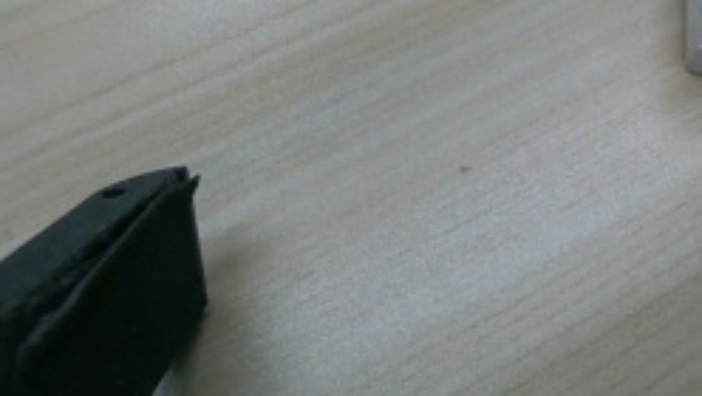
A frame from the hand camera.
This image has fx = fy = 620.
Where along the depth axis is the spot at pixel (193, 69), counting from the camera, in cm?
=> 12.1 cm
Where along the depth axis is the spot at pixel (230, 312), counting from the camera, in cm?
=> 10.2 cm
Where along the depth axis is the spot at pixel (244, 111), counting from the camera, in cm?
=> 11.5 cm
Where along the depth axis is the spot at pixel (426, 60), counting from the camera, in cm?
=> 11.5 cm
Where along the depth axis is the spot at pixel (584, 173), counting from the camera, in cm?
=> 10.2 cm
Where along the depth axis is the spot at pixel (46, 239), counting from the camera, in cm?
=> 7.2 cm
